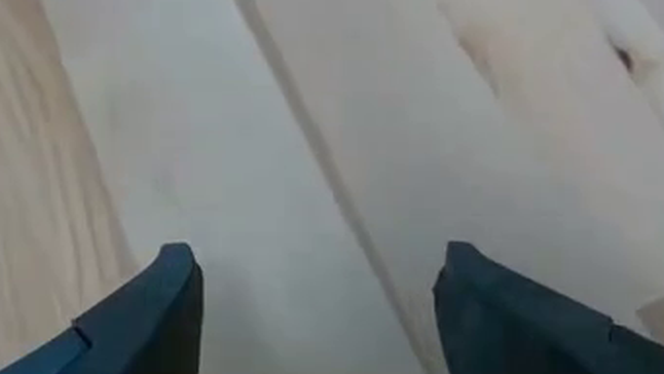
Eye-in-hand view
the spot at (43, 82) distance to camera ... 5.4 in
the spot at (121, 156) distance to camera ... 5.3 in
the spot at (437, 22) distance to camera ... 6.1 in
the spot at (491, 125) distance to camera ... 5.7 in
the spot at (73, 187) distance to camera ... 5.1 in
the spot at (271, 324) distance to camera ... 4.9 in
